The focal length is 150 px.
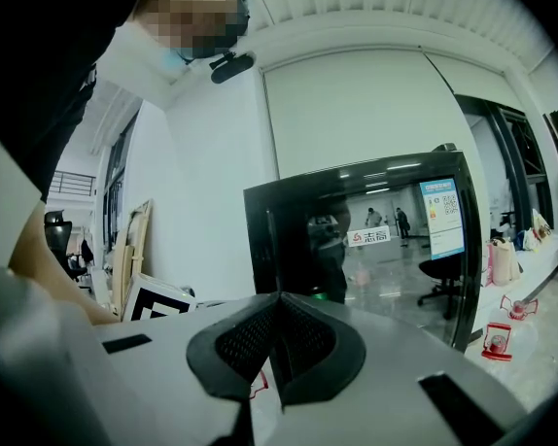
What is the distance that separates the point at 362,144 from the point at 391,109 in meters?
0.42

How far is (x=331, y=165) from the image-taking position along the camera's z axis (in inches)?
34.47

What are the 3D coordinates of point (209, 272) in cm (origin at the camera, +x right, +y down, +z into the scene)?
(-51.4, 36.5, 99.9)

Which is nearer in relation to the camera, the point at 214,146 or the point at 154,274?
the point at 214,146

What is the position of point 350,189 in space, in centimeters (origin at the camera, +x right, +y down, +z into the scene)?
(10.5, -4.9, 20.1)

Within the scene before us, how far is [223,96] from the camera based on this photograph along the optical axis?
1.03 metres

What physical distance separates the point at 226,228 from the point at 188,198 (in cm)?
46.9

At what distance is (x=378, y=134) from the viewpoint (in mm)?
782

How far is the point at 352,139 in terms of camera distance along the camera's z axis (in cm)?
83.7

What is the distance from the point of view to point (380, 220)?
18.7 centimetres

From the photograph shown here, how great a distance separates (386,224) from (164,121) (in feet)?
7.41

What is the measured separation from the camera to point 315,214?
217 millimetres

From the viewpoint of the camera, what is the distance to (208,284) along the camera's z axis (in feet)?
3.29

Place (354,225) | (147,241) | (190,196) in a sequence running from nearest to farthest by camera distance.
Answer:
(354,225) < (190,196) < (147,241)

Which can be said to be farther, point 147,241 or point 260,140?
point 147,241

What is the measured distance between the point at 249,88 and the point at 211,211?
104.5 cm

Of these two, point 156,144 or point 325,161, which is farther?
point 156,144

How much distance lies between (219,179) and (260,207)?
893 mm

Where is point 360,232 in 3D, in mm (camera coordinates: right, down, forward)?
(118, 14, 197)

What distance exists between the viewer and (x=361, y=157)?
2.690 ft

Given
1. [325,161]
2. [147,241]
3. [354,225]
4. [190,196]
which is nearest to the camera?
[354,225]

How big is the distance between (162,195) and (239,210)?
0.94 m

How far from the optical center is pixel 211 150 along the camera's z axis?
1.03 metres
